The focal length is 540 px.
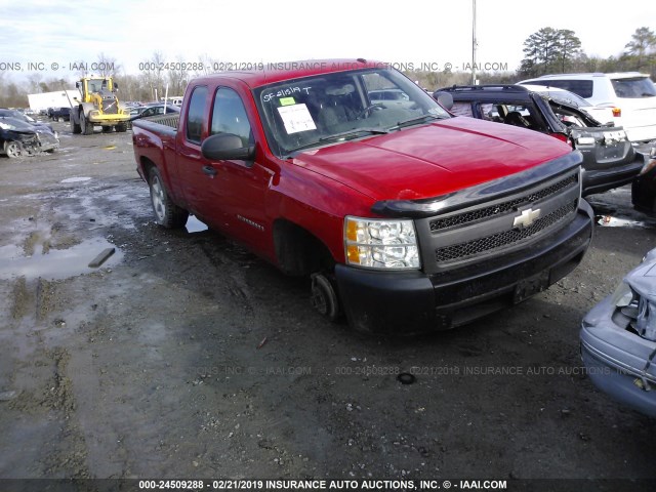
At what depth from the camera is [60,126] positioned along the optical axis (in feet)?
136

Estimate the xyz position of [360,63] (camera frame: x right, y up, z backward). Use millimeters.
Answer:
(296, 1676, -4914)

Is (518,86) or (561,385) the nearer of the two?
(561,385)

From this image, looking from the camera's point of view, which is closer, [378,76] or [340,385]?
[340,385]

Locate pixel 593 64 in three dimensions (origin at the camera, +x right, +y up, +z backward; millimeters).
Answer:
(20254, 13854, -40844)

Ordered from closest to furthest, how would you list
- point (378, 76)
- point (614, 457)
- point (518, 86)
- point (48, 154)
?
point (614, 457) → point (378, 76) → point (518, 86) → point (48, 154)

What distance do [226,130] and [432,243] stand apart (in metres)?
2.39

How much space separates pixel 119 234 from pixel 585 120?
254 inches

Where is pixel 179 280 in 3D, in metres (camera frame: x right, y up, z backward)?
(-1.45, -0.34, -5.23)

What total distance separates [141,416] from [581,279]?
144 inches

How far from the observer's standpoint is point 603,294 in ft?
14.1

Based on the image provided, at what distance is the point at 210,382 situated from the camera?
341 cm

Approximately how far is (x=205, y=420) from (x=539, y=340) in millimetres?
2219

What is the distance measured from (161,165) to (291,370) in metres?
3.68

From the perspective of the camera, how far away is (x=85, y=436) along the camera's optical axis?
116 inches

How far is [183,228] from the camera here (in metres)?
7.18

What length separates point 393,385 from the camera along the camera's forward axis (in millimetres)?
3234

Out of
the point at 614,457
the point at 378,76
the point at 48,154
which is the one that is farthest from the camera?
the point at 48,154

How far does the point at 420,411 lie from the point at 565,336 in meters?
1.31

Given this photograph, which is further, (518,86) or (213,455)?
(518,86)

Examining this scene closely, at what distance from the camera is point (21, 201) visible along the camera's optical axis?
32.6ft

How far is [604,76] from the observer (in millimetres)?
11188

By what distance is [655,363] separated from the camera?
2.19 m
